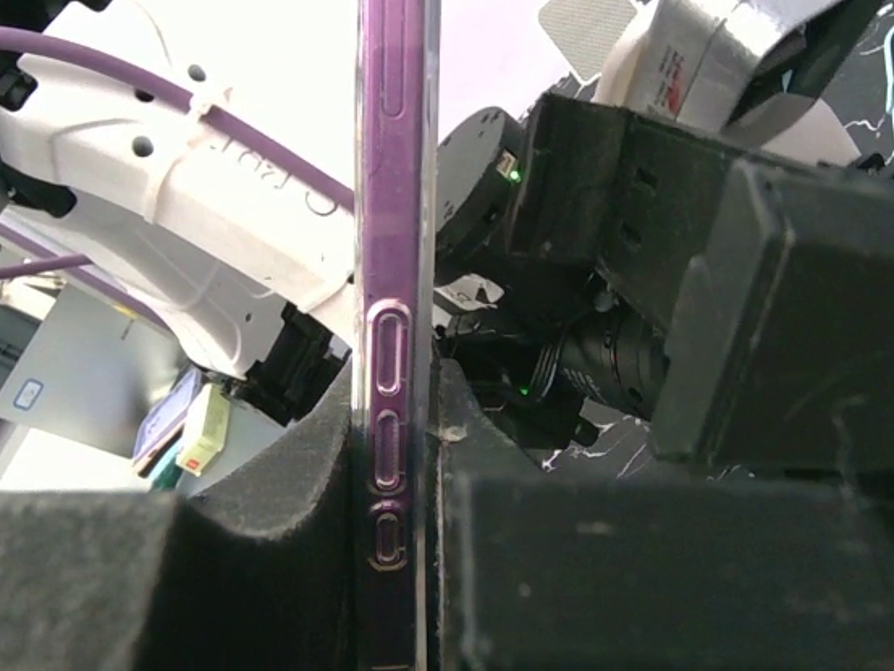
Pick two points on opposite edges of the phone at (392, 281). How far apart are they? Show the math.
True span ≈ 1.0 cm
Opposite edges: (355, 281), (431, 282)
Span in pixels = sqrt((431 - 355)^2 + (282 - 281)^2) = 76 px
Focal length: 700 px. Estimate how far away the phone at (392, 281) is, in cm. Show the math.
Distance = focal length * true span / span in pixels = 700 * 1.0 / 76 = 9.2 cm
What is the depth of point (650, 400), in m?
0.210
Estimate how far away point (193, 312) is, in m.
0.420
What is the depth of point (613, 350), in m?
0.218
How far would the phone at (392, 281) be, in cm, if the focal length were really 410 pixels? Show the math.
Distance = focal length * true span / span in pixels = 410 * 1.0 / 76 = 5.4 cm
